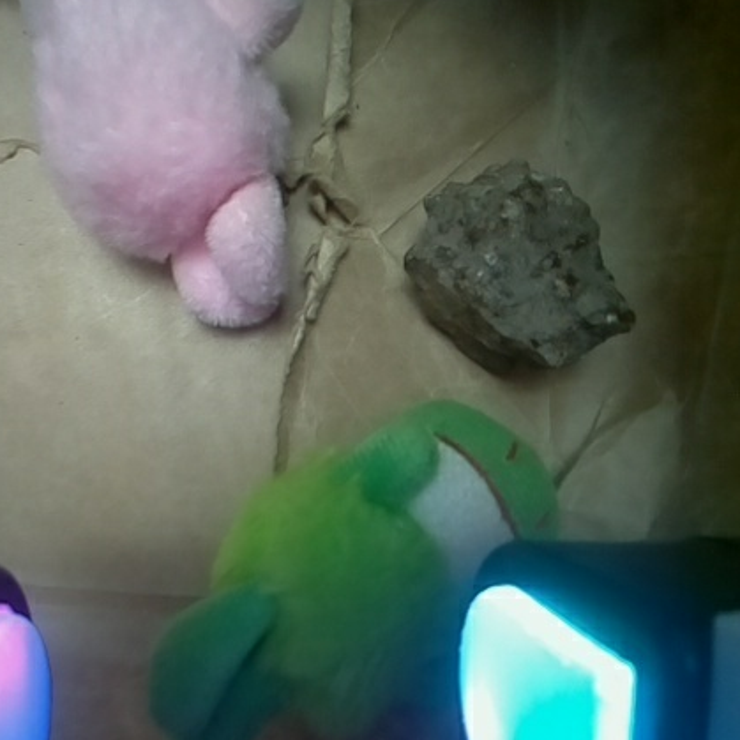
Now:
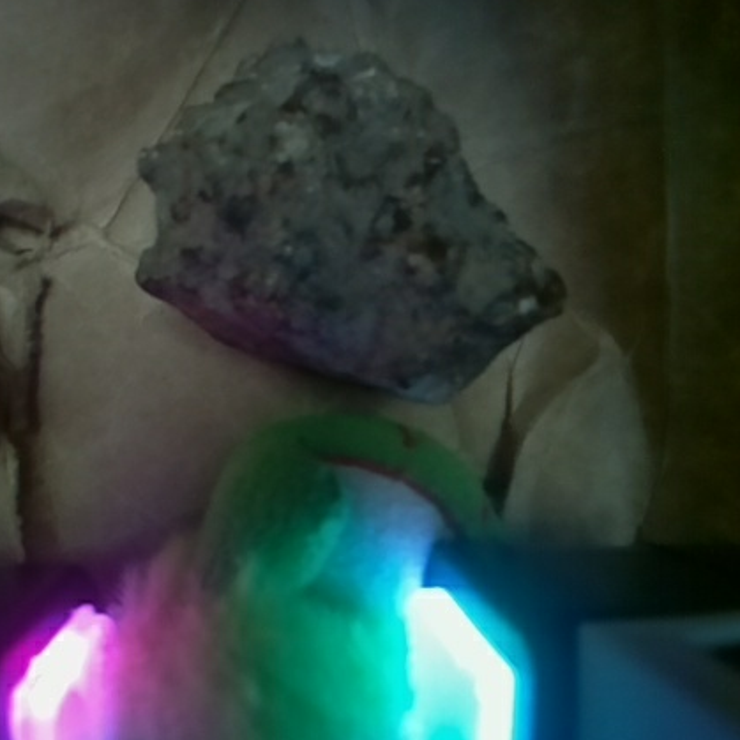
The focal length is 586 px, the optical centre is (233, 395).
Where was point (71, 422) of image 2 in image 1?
[327, 334]
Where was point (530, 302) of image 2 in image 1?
[613, 317]
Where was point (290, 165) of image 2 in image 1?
[507, 220]
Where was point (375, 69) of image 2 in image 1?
[563, 188]
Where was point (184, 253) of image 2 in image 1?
[439, 248]
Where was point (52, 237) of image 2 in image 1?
[354, 227]
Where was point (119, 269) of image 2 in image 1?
[381, 258]
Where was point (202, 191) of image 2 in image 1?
[460, 220]
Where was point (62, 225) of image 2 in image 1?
[360, 223]
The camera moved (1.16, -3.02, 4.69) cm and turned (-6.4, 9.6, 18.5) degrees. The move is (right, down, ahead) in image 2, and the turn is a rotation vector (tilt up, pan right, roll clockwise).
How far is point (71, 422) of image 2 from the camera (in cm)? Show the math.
Match in image 1: (327, 334)
Lens distortion: small
With the camera's turn undone = (327, 334) rotated by (6.4, -9.6, -18.5) degrees = (196, 257)
Parallax in y = 257 - 422 = -165 px
Pixels from centre = 257 - 395 = -138 px
Depth = (focal length * move down - pixels from centre * move ahead) / parallax = (586 * (-3.02) - (-138) * 4.69) / (-165) = (-1769.72 - (-647.22)) / (-165) = -1122.5 / (-165) = 6.8 cm
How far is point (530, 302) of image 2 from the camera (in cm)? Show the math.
Match in image 1: (613, 317)
Lens distortion: too large to triangulate
Depth by eye: about 4.6 cm
